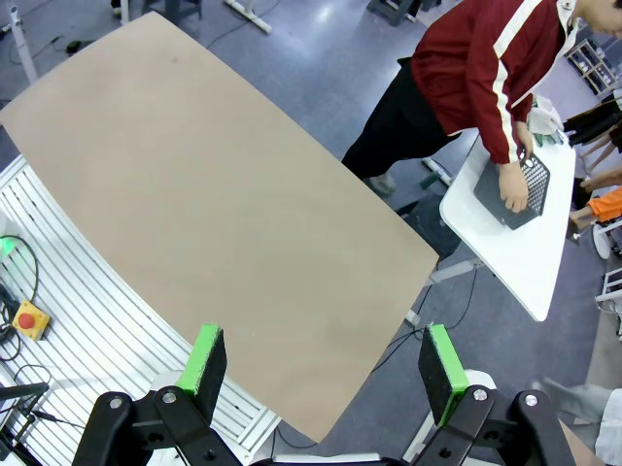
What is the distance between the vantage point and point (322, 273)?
821 mm

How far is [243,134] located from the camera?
86.4 centimetres

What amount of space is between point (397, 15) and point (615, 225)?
123.40 inches

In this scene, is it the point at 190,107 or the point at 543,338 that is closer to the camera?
the point at 190,107

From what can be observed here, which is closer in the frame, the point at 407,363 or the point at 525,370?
the point at 407,363

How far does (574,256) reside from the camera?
2.71 metres

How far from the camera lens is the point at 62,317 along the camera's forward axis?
706 mm

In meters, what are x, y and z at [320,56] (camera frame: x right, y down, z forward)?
(0.057, -1.310, 2.283)

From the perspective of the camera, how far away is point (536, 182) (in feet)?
3.76

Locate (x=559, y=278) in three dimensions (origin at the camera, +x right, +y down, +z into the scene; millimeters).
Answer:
(2138, 329, 2513)

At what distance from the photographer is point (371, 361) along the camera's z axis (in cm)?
79.4

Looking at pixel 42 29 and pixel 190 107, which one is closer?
pixel 190 107

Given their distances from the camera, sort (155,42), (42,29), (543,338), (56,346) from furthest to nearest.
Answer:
1. (543,338)
2. (42,29)
3. (155,42)
4. (56,346)

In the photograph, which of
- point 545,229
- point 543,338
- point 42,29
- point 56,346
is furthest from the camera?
point 543,338

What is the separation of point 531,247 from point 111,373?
4.599 ft

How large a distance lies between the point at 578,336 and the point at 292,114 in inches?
118.53

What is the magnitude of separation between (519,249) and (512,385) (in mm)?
1469

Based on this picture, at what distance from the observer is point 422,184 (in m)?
2.16

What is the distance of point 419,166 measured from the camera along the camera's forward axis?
2248mm

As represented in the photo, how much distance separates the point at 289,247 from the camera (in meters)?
0.81

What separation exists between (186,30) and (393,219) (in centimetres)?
204.6

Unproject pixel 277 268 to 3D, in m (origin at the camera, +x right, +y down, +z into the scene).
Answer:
(-0.078, 0.064, 0.789)

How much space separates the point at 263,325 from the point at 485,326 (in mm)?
1840
